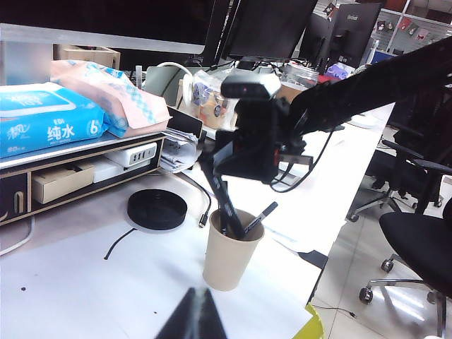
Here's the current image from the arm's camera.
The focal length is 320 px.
tool tip to the paper cup (cm): 31
